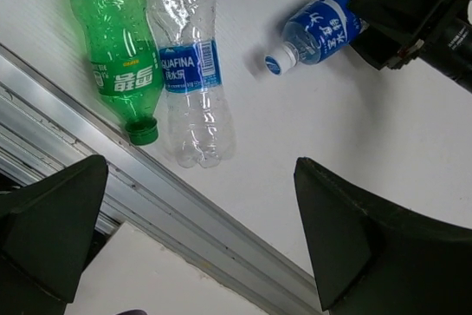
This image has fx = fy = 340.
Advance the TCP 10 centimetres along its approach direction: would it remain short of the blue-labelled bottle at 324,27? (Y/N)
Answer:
Y
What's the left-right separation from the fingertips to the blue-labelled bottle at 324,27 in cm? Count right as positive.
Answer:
12.8
